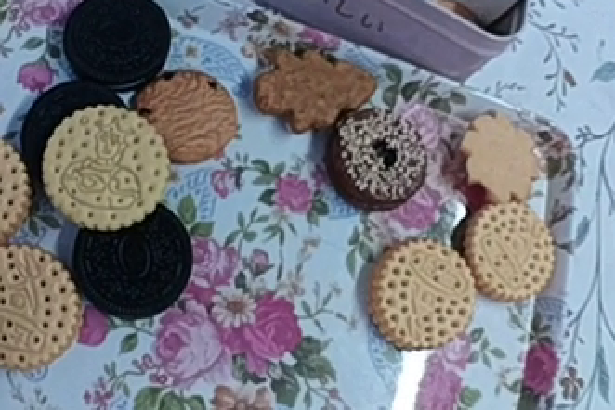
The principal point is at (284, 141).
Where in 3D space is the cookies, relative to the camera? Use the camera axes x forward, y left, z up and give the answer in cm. (22.9, 6.7, -0.9)
